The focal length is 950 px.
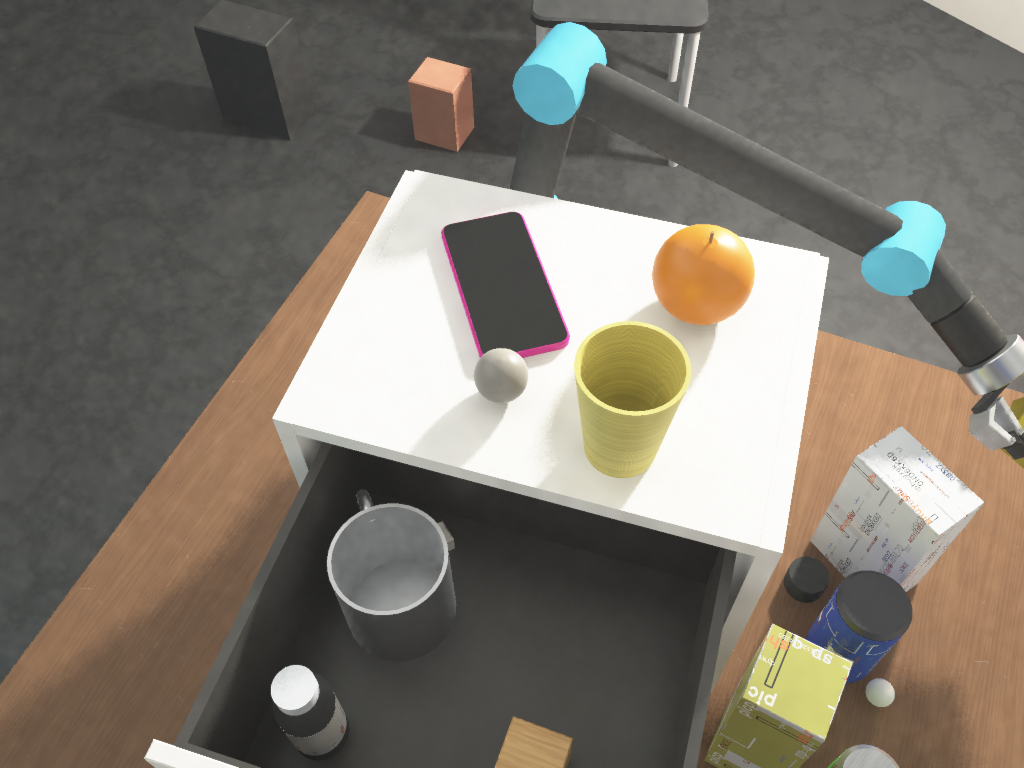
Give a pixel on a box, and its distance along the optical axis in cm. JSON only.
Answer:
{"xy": [780, 705], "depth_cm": 72.5}

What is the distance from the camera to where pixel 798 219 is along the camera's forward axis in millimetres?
869

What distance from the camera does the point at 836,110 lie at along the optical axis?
283.2 centimetres

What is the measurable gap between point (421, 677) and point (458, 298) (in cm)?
30.0

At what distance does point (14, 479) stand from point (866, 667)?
1.915 m

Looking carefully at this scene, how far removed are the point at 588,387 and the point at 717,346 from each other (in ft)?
0.456

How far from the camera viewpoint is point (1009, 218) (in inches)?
101.10

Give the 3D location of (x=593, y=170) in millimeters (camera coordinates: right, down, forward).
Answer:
(230, -604, 2696)

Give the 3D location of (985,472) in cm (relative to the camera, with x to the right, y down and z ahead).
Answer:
(52.4, 9.8, 105.5)

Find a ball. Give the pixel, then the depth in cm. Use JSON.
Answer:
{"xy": [880, 692], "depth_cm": 89.3}

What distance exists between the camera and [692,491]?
2.153 ft

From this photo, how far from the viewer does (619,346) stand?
0.633 metres

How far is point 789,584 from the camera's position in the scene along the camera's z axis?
0.965 meters

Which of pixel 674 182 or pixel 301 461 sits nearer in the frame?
pixel 301 461

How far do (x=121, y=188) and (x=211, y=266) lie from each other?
0.428 m

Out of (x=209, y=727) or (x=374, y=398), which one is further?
(x=374, y=398)

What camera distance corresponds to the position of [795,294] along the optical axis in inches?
29.81

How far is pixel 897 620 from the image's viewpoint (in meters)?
0.832

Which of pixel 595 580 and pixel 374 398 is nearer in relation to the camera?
pixel 374 398
